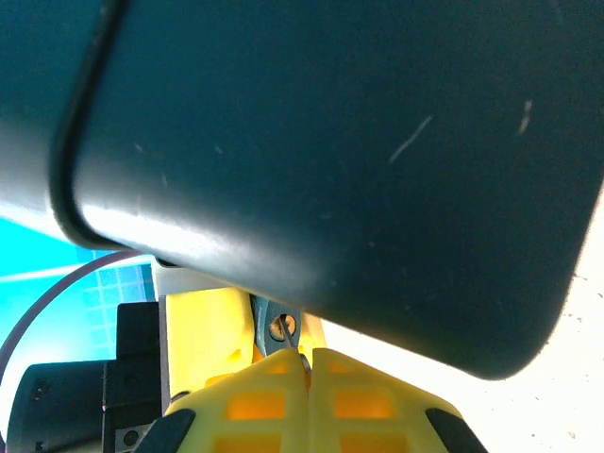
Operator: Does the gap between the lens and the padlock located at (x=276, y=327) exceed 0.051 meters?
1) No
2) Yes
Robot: 2
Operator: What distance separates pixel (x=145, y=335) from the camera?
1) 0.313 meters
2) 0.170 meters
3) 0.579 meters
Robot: 2
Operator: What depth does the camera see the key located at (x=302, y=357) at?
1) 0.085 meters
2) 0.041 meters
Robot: 1
